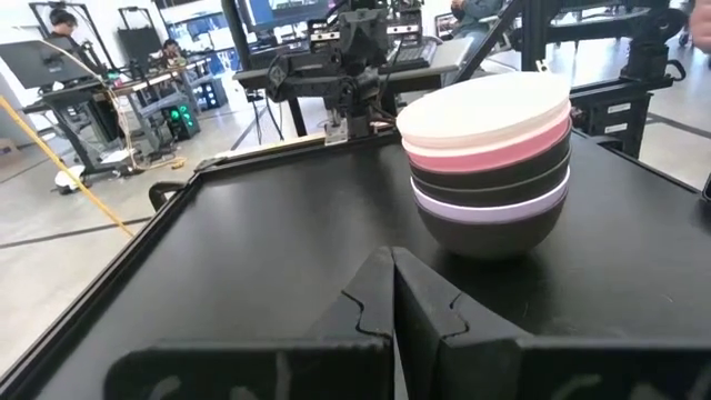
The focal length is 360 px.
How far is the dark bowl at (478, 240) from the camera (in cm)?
32.5
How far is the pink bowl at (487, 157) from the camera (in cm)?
29.3
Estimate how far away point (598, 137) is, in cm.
57.7
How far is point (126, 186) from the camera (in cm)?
354.6
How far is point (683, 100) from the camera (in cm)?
271.1
